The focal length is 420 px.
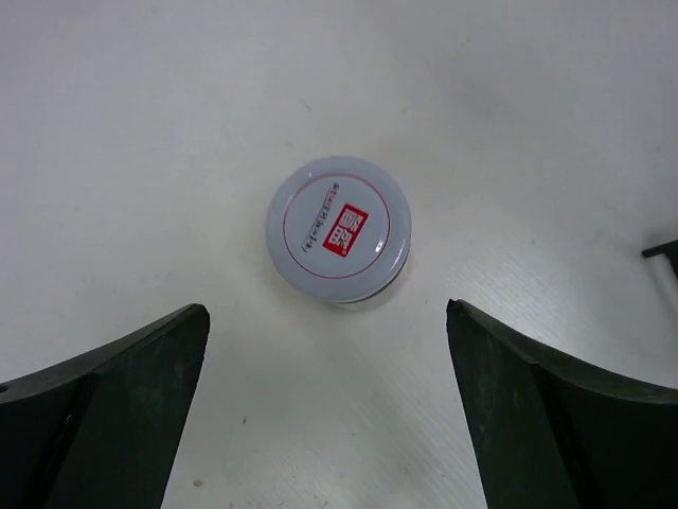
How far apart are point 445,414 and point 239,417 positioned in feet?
0.402

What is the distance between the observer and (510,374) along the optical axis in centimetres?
9.3

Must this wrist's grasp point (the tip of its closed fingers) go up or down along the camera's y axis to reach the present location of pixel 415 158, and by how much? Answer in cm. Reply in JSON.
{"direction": "up", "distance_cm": 8.3}

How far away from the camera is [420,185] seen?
0.876 ft

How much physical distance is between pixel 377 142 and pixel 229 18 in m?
0.152

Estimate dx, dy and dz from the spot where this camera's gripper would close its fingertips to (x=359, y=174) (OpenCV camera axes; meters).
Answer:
(0.013, -0.054, 0.024)

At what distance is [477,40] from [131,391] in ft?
0.958

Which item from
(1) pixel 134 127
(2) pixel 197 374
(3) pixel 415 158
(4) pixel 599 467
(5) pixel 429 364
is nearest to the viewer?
(4) pixel 599 467

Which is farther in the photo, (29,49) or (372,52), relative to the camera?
(29,49)

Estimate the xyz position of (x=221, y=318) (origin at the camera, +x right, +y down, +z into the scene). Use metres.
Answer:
(-0.076, 0.039, 0.267)

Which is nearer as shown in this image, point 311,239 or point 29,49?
point 311,239

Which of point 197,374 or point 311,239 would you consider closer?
point 197,374

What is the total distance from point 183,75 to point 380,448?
0.942ft

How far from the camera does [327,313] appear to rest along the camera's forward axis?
25.9cm

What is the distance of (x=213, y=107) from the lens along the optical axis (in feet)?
0.974

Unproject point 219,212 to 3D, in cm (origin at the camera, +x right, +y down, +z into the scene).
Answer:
(-8.1, -3.0, 28.1)

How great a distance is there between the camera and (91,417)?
0.082m

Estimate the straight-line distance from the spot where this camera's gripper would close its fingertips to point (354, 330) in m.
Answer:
0.110

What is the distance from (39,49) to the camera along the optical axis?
32.7cm

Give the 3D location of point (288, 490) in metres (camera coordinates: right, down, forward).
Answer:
(-0.031, 0.136, 0.242)

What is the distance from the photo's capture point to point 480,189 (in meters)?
0.262

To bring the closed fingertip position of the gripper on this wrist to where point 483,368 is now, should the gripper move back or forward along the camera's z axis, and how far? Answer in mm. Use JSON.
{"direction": "back", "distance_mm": 38}

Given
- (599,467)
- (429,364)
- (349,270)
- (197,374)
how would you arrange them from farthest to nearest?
(429,364)
(349,270)
(197,374)
(599,467)

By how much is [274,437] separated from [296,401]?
2.4 centimetres

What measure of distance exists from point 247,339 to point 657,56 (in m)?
0.315

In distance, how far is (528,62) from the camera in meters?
0.273

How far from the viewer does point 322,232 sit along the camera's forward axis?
16.9 cm
